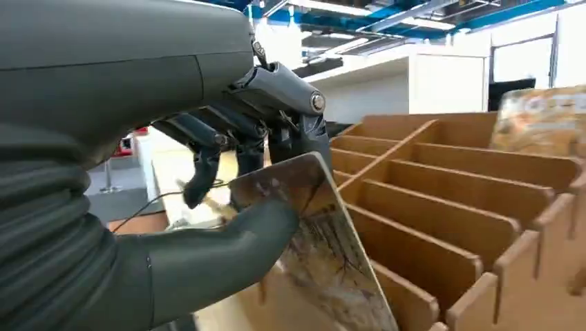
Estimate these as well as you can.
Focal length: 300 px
i need the depth for the spot at pixel (223, 305)
(in inches) Just the number.
8.9

